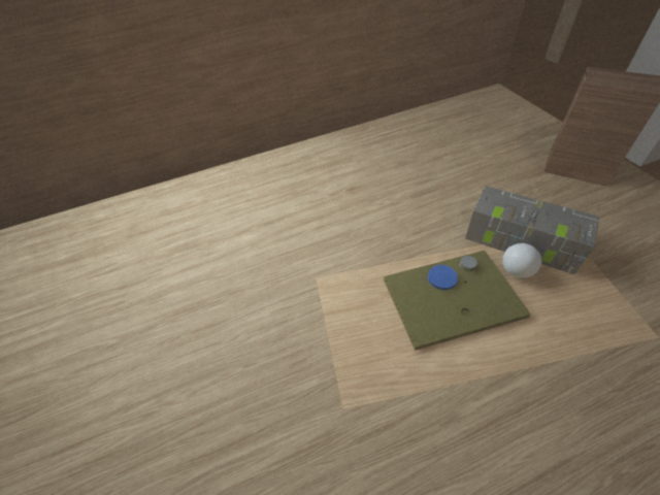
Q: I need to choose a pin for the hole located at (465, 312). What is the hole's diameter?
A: 0.6 inches.
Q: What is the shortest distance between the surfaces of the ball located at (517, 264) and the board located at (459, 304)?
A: 0.3 inches.
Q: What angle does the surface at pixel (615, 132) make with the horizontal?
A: 90°.
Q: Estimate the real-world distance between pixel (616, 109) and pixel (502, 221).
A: 11.6 inches.
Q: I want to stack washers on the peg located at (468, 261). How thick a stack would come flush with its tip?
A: 0.4 inches.
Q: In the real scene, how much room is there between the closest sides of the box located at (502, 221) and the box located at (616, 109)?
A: 7.3 inches.
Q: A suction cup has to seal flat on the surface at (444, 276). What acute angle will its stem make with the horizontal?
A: 90°.
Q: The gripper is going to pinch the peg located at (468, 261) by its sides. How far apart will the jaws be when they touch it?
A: 1.0 inches.
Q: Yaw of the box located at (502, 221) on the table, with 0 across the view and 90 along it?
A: 30°.
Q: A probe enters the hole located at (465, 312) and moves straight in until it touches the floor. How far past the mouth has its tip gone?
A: 0.2 inches.
